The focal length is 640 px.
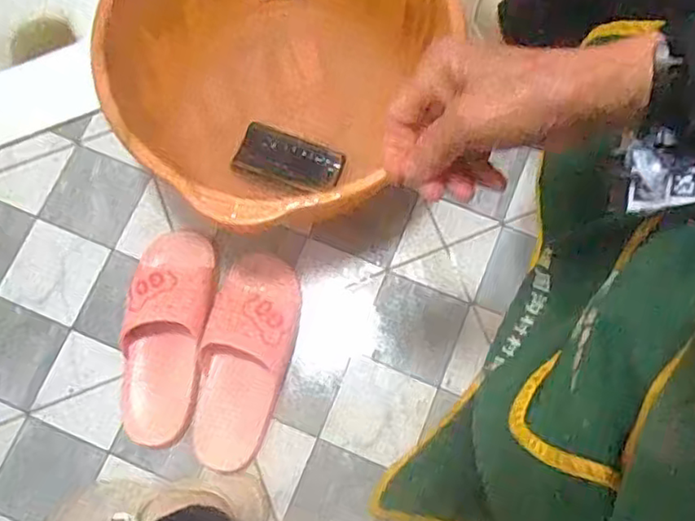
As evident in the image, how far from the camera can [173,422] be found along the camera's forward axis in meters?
0.704

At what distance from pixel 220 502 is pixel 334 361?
19.6cm

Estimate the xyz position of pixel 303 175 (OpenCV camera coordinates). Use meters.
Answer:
(-0.052, -0.101, 0.753)

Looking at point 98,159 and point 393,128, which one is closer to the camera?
point 393,128

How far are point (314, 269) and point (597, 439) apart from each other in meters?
0.477

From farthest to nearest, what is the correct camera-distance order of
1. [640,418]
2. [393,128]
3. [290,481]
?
[290,481]
[393,128]
[640,418]

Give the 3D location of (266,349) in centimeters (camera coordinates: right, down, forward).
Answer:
(-8.8, 9.8, 69.6)

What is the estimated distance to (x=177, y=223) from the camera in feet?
2.493

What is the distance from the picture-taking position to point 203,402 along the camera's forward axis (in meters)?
0.713

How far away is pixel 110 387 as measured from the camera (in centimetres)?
73.4

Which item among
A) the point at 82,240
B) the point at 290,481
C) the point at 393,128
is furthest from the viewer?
the point at 82,240

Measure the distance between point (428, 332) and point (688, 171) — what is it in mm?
459

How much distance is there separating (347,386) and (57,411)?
1.092 ft

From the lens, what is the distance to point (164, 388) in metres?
0.706

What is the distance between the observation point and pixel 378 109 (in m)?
0.863

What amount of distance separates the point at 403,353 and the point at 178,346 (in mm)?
257

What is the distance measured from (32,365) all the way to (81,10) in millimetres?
582

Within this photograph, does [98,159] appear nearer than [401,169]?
No

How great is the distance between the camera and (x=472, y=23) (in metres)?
0.754

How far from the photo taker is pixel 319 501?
2.295 ft

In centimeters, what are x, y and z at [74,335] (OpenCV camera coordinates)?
(-32.0, 8.8, 74.5)

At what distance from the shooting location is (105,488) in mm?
670

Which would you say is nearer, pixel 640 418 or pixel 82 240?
pixel 640 418
